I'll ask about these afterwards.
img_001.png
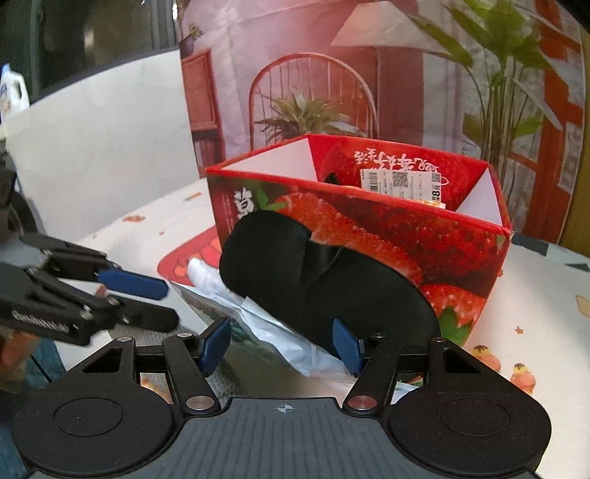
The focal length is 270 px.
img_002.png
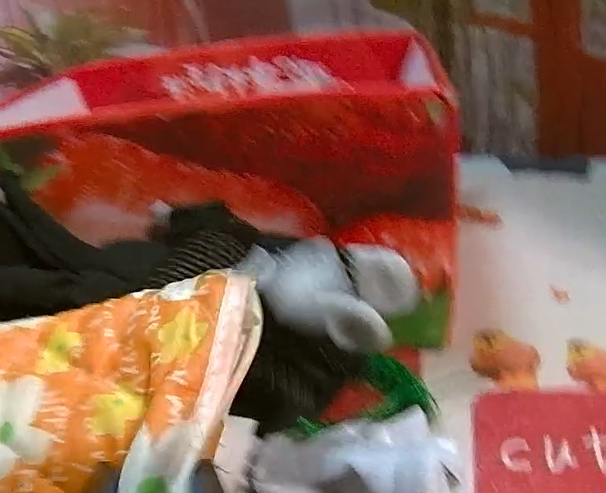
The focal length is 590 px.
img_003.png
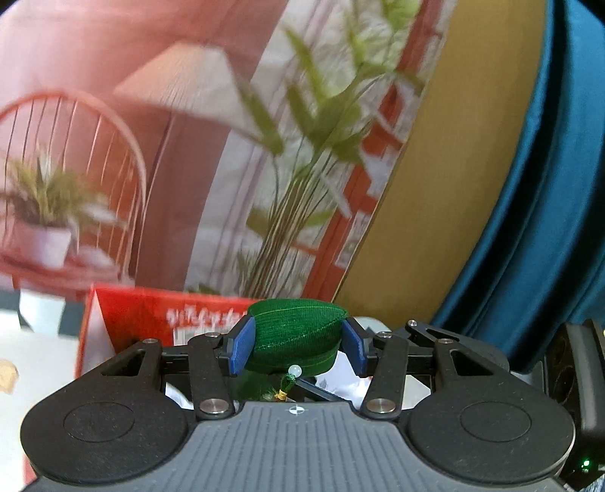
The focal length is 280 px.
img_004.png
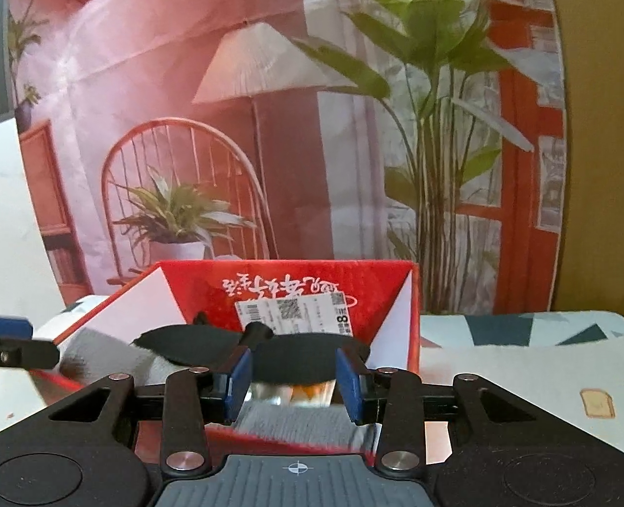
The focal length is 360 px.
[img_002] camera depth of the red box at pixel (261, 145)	266 mm
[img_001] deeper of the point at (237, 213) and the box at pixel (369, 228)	The point at (237, 213)
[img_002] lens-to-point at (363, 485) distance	175 mm
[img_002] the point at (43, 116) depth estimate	449 mm
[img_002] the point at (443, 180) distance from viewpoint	261 mm
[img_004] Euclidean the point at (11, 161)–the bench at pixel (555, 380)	1462 mm
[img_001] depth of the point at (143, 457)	37 mm
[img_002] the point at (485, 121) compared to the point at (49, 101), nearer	The point at (49, 101)
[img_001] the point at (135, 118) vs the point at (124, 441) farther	The point at (135, 118)
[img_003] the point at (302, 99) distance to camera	490 mm
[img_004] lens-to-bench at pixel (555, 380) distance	327 mm
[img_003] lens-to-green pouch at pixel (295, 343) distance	141 mm
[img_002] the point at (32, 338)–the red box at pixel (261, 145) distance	138 mm
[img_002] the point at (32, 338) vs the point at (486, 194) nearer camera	The point at (32, 338)
